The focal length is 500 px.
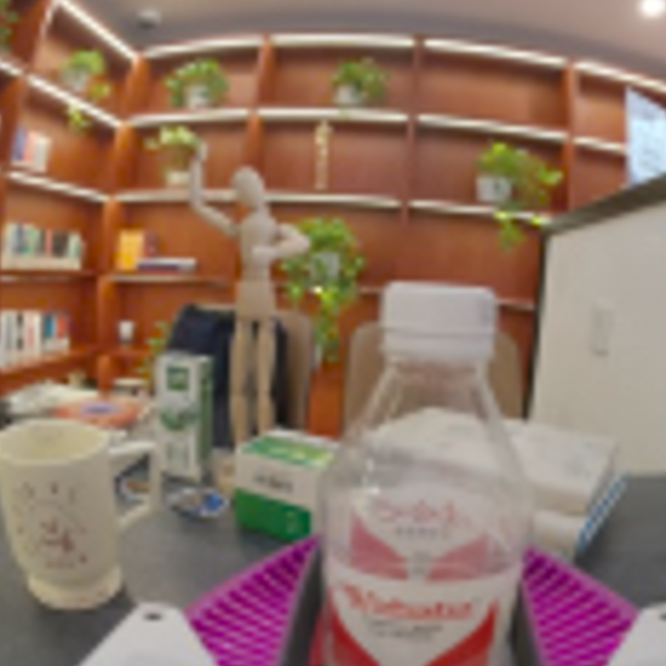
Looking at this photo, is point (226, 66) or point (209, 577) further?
point (226, 66)

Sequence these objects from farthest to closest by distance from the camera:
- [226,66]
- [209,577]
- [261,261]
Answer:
1. [226,66]
2. [261,261]
3. [209,577]

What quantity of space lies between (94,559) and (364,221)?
2.347 m

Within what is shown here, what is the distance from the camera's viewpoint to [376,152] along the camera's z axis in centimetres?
247.4

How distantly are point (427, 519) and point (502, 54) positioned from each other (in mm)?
2690

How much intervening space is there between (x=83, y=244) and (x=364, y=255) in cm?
156.8

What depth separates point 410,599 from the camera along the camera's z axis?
0.359 ft

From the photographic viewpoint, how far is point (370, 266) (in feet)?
8.213

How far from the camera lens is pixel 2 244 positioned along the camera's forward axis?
1.821 meters

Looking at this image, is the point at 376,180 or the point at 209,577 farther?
the point at 376,180

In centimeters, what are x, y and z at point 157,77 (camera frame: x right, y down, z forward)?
(-109.1, -150.4, 258.4)

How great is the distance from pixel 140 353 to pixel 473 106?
2.232 m

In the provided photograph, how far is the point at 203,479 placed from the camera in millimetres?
530

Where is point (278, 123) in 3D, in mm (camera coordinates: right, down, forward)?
(-317, -1112, 2516)

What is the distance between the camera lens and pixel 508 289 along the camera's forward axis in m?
2.439

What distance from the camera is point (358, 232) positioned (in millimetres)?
2502

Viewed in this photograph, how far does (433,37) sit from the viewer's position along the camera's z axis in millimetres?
2241

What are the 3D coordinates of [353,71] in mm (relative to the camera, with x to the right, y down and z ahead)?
(64, -1318, 2299)

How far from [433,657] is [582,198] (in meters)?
2.701

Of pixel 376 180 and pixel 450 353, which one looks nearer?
pixel 450 353

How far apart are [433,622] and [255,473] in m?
0.325

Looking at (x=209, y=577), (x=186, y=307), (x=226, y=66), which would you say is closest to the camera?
(x=209, y=577)

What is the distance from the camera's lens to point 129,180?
8.525 feet
